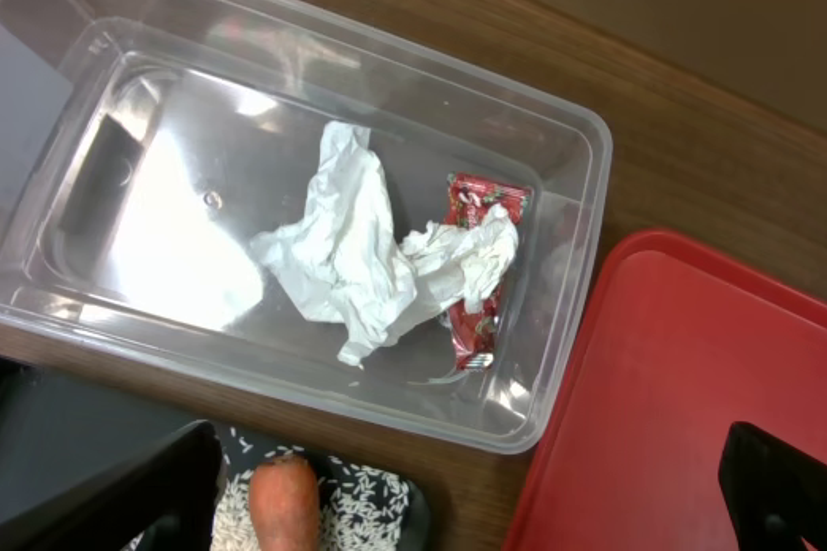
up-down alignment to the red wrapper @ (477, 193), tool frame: 3.6 centimeters down
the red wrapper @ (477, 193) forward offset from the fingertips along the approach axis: 26.1 centimeters
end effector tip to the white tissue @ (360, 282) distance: 22.2 centimeters
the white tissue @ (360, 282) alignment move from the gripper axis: 6.8 centimeters left, 7.0 centimeters down
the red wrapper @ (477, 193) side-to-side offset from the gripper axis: 0.1 centimeters right
